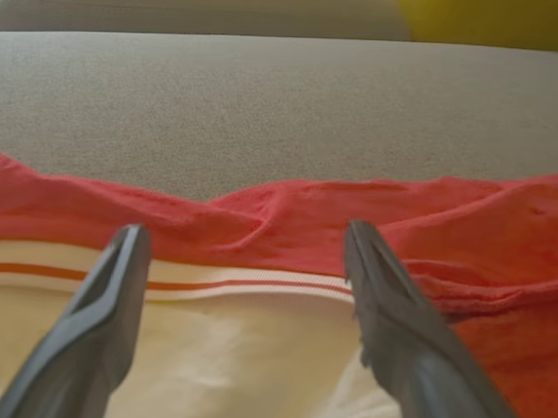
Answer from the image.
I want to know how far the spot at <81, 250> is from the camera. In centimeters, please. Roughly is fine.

19 centimeters

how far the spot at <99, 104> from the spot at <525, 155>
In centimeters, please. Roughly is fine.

29 centimeters

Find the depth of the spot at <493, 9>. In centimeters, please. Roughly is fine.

70 centimeters

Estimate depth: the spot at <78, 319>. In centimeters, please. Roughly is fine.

8 centimeters

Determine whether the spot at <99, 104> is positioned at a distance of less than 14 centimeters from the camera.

No

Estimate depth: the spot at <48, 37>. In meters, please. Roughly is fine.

0.37 meters

